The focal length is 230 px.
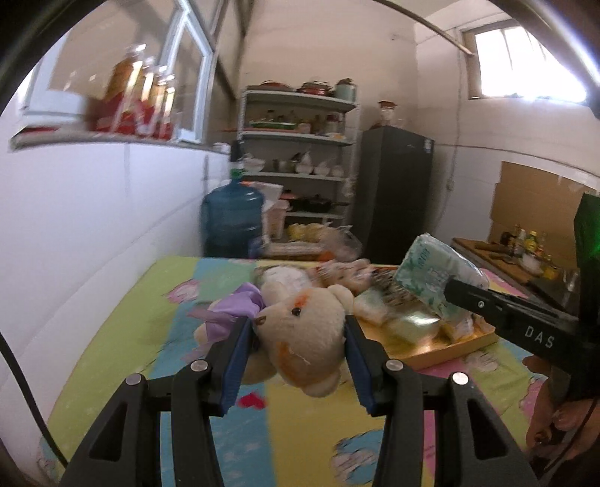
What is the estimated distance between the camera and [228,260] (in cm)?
47.7

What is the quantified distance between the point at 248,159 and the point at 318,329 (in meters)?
1.956

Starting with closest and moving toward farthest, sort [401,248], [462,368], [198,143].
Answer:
[462,368]
[198,143]
[401,248]

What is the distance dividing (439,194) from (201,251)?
2093 mm

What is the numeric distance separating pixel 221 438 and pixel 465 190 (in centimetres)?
218.8

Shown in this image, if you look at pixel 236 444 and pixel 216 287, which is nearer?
pixel 236 444

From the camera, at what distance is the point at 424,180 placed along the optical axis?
69.29 inches

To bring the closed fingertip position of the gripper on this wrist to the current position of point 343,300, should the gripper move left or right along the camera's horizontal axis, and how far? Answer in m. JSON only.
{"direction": "right", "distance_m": 0.025}

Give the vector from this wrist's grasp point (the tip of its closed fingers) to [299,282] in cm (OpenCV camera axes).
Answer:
(0.3, -0.8, 16.8)

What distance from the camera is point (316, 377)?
100 mm

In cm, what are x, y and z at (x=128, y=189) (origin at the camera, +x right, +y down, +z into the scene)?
(-31.0, -13.2, 32.3)

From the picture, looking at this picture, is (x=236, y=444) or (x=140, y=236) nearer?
(x=236, y=444)

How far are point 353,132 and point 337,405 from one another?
7.181ft

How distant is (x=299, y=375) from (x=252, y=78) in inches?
96.84

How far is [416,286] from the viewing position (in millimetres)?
172

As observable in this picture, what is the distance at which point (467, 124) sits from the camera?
1335 mm

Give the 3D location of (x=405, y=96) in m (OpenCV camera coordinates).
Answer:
(1.219, -1.866, 1.891)

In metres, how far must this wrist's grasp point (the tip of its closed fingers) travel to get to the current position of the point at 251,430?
0.124

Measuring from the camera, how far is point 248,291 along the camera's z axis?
0.152m

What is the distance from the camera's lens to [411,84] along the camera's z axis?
1822mm

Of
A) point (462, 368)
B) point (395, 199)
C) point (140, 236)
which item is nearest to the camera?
point (462, 368)

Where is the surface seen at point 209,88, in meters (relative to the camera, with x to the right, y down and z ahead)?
(-0.449, -0.885, 0.868)

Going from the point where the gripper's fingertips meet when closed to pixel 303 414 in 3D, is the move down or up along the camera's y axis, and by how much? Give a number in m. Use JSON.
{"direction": "down", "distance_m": 0.108}

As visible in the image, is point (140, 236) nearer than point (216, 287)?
No

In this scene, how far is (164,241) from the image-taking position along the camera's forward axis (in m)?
0.524

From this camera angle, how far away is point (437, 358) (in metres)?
0.229
